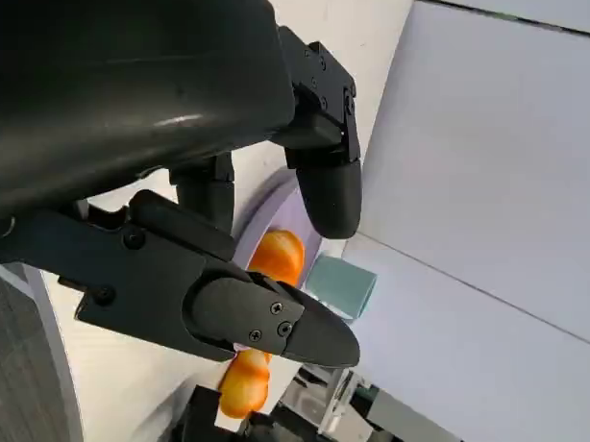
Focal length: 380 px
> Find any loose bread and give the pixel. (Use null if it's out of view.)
<243, 381>
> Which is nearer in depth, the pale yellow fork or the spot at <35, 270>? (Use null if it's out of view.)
null
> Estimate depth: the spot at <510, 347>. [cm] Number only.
68.2
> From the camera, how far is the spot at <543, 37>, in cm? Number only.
48.8
